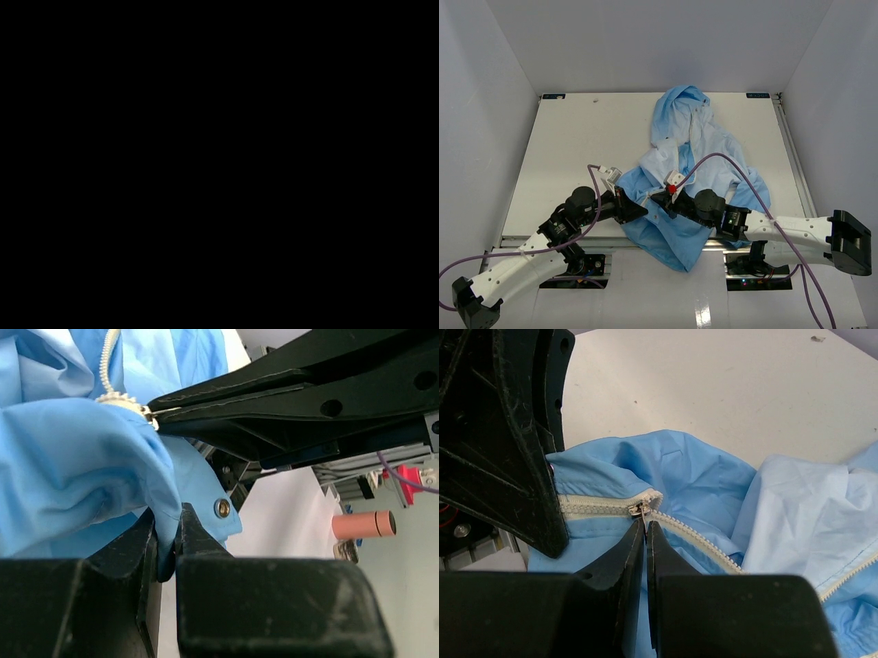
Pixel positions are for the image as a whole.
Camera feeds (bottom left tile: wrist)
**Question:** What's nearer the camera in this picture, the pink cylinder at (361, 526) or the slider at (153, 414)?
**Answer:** Closer: the slider

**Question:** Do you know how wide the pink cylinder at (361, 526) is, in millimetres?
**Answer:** That'd be about 60 mm.

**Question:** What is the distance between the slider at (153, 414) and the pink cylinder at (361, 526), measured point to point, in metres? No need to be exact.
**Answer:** I get 0.78 m.

